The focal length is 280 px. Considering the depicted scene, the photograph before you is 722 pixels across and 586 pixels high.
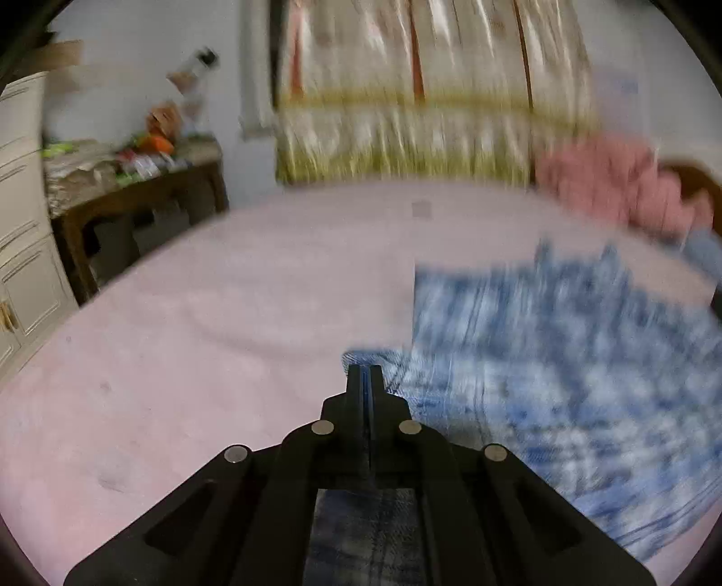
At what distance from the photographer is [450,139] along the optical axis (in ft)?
3.23

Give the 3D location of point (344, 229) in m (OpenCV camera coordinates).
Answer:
(-0.028, -0.144, 0.543)

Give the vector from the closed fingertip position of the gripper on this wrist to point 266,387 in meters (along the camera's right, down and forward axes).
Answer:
(-0.075, 0.036, 0.082)

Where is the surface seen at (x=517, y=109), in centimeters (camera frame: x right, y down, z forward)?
(65.0, -78.3, 78.7)

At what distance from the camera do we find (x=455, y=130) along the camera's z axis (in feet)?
3.12

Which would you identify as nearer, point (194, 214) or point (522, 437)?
point (522, 437)

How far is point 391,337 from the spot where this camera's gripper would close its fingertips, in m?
0.13

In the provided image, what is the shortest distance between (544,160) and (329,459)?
1253 millimetres

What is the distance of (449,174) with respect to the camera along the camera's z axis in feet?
3.51

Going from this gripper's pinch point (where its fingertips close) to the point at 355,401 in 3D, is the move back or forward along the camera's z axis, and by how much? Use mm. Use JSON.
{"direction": "back", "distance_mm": 37}

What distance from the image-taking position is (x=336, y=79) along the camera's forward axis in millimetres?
862

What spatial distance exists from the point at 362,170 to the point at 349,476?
1.20 meters

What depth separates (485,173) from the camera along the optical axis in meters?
1.02

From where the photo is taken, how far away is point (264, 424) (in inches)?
7.11

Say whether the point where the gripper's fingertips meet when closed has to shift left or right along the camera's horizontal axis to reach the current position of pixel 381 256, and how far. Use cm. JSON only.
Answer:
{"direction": "right", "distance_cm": 3.5}

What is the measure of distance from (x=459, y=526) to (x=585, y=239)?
2.355 feet

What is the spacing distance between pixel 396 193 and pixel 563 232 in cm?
51.6

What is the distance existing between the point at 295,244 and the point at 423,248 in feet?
0.75

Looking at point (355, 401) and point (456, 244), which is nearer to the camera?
point (355, 401)

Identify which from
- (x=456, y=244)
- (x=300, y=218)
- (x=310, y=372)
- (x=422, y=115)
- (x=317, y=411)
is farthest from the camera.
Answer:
(x=422, y=115)

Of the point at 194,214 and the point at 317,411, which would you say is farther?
the point at 194,214

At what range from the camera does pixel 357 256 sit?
1.399 ft

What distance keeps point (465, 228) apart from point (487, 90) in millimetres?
801

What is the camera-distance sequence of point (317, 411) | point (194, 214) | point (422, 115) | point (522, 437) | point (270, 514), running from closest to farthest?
point (270, 514) < point (522, 437) < point (317, 411) < point (422, 115) < point (194, 214)

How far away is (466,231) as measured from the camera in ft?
1.66

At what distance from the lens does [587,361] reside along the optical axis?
6.90 inches

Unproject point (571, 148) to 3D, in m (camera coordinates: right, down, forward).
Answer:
(0.856, -0.617, 0.734)
